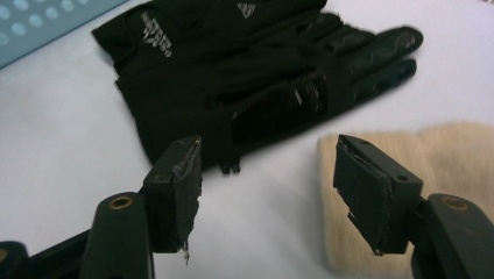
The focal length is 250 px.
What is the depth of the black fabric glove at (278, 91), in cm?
17.9
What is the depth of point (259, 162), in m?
0.161
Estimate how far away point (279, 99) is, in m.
0.163
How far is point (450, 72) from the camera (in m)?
0.185
